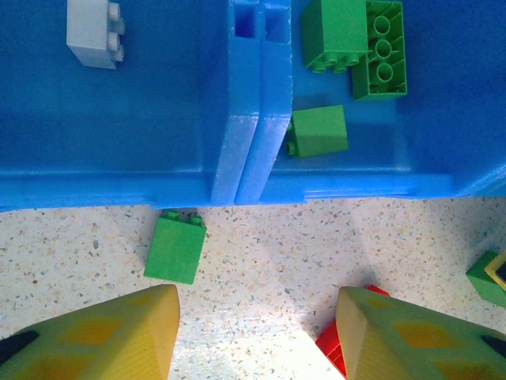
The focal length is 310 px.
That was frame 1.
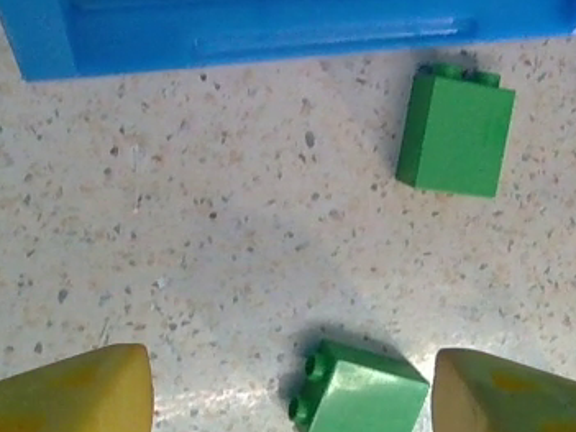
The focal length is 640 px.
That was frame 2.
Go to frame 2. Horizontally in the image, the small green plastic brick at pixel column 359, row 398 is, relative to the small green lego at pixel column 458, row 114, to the left.
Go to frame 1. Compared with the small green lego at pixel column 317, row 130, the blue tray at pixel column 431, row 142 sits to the right in the photo.
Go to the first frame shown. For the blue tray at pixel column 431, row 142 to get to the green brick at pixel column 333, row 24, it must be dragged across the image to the left.
